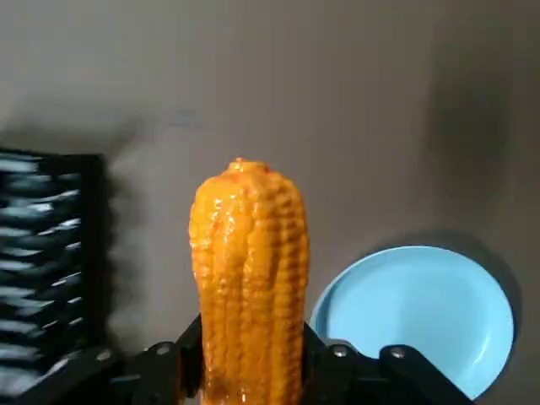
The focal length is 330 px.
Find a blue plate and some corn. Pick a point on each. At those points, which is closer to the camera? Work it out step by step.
Blue plate: pixel (426, 299), depth: about 30.7 cm
Corn: pixel (248, 229), depth: about 10.0 cm
Depths: 10.0 < 30.7
Closer to the camera: corn
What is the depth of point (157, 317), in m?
0.34
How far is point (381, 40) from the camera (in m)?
0.27
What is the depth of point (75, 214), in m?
0.29
